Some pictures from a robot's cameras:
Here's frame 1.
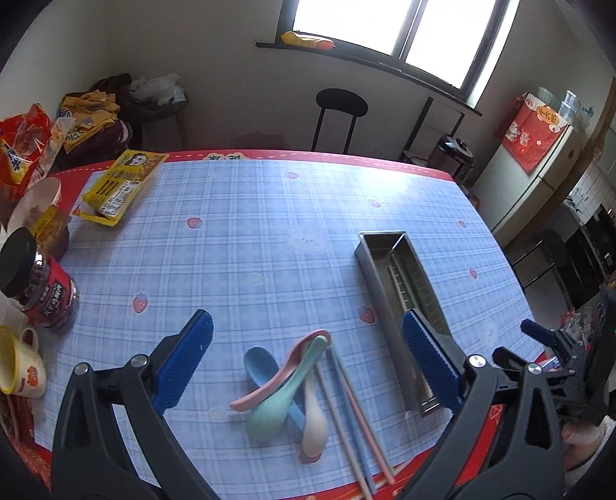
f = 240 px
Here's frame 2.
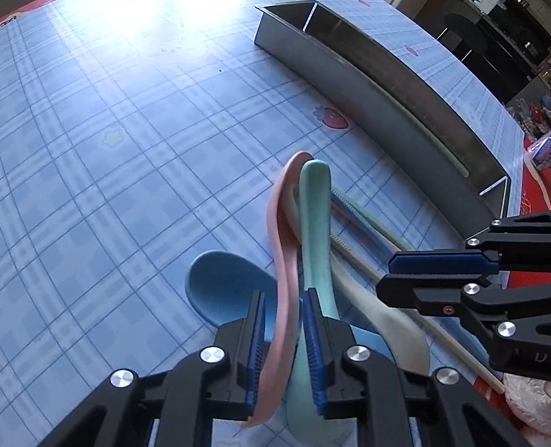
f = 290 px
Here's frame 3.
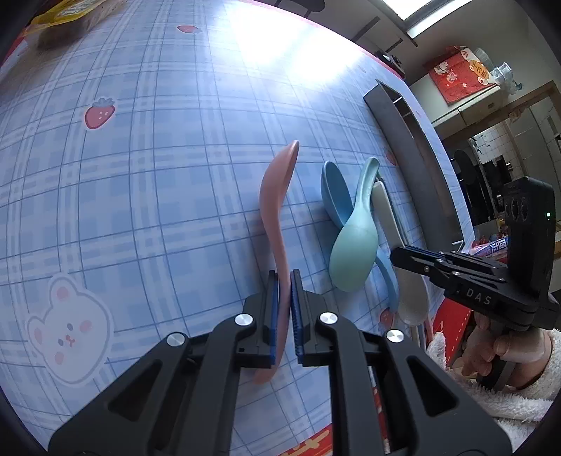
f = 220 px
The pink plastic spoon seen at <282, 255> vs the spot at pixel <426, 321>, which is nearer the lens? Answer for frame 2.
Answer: The pink plastic spoon seen at <282, 255> is nearer.
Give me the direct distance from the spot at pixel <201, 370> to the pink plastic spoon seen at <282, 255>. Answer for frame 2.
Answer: Approximately 7.4 cm.
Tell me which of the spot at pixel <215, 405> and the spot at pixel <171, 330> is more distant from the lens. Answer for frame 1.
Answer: The spot at pixel <171, 330>, I'd say.
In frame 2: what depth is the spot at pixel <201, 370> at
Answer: The spot at pixel <201, 370> sits about 6.9 cm away.
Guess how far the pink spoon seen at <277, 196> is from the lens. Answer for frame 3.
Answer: Looks like 11.1 cm.
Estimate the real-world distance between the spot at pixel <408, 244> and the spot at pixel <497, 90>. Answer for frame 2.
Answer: Best guess: 365.6 cm.
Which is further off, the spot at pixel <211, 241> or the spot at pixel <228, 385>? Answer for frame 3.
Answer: That's the spot at pixel <211, 241>.
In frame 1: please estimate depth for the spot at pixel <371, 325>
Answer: It's 31.7 cm away.
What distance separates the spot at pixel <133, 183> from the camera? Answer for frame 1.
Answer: Its depth is about 32.8 cm.
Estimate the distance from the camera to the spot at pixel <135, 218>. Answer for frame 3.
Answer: 9.8 cm from the camera.
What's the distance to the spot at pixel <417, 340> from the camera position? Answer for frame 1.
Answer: It's 9.0 cm away.
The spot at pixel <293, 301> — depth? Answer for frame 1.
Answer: About 31.7 cm.
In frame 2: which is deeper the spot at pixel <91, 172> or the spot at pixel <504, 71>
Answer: The spot at pixel <504, 71> is deeper.
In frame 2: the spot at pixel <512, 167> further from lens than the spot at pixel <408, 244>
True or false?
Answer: True.
